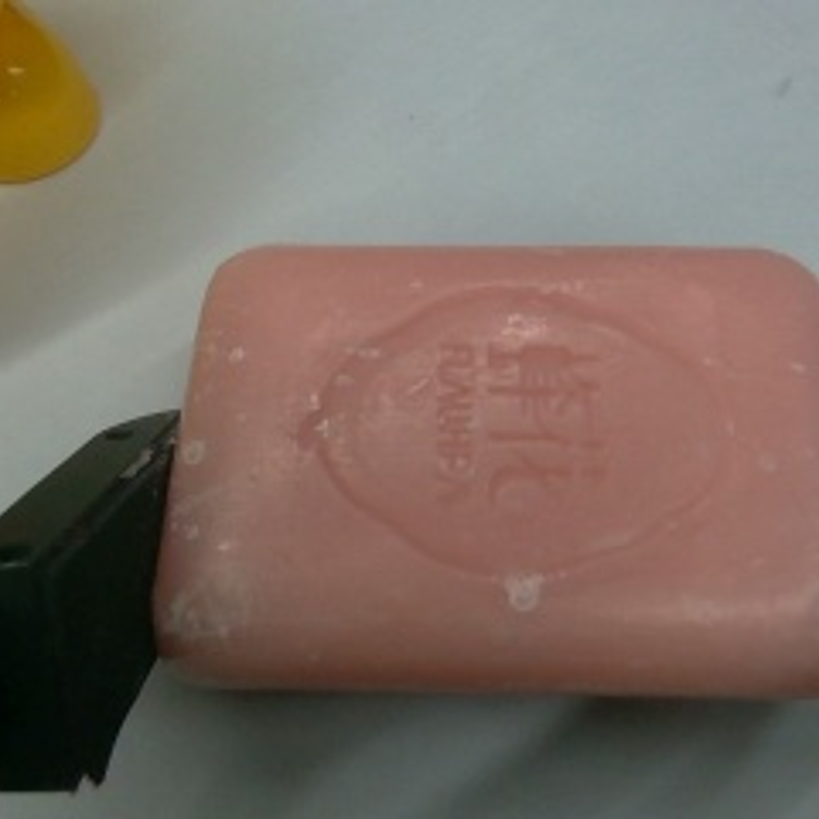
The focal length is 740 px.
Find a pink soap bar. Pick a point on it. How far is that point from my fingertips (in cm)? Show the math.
Where the fingertips would meet: at (486, 459), depth ≈ 11.4 cm
Pink soap bar: at (520, 482), depth ≈ 7.2 cm
Forward = object depth - fingertip depth = 7.2 - 11.4 = -4.2 cm
Right of the fingertips ≈ 0.0 cm
Down from the fingertips ≈ 0.0 cm
Total distance = sqrt(forward^2 + right^2 + down^2) = sqrt((-4.2)^2 + 0.0^2 + 0.0^2) = 4.2 cm
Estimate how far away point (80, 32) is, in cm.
14.7
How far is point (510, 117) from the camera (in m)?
0.135
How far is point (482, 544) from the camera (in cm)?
7.1
